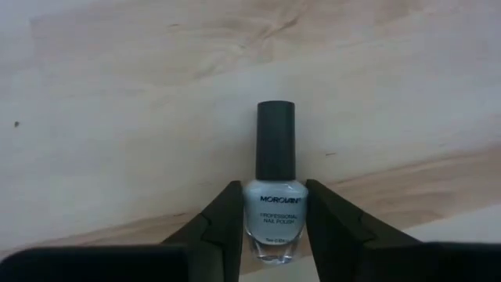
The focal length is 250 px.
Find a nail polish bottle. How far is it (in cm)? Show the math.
Pixel: (275, 195)
Edges: (275, 101), (275, 263)
Size in pixels = 263 - 101 = 162 px
Physical size: about 5.8 cm
Depth = focal length * physical size / size in pixels = 250 * 5.8 / 162 = 9.0 cm
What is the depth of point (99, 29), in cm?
10.3
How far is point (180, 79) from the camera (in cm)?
10.5
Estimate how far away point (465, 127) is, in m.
0.12
